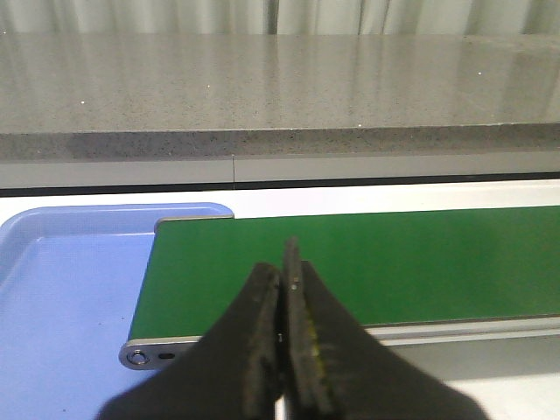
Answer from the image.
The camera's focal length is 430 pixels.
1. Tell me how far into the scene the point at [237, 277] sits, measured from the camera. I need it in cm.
36.9 cm.
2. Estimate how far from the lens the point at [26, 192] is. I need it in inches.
23.5 in.
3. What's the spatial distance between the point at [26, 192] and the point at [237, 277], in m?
0.394 m.
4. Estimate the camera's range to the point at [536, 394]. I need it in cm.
34.8 cm.
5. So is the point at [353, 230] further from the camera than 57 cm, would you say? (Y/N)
N.
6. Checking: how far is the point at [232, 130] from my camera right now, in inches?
22.4 in.
